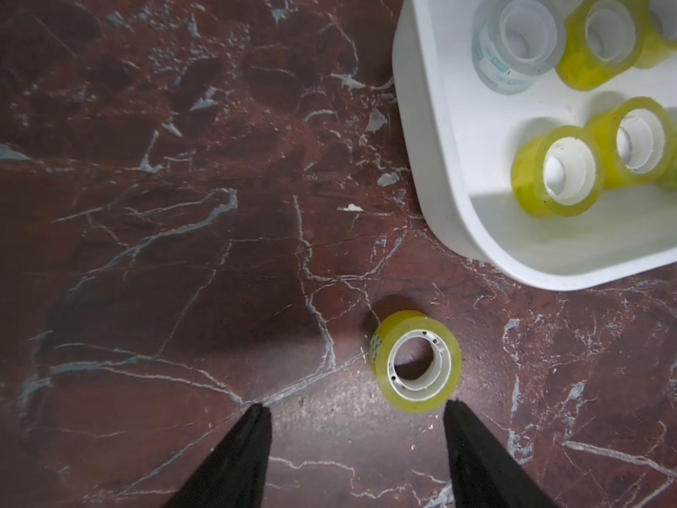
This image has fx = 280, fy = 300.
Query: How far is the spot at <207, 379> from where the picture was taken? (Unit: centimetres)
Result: 15.7
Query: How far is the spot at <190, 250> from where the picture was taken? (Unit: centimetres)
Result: 15.5
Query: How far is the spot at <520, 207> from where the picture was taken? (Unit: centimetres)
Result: 16.6
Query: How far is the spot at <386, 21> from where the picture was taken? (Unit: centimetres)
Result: 16.4
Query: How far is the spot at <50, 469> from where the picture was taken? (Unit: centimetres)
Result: 15.0
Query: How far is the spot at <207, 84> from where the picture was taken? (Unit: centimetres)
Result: 15.5
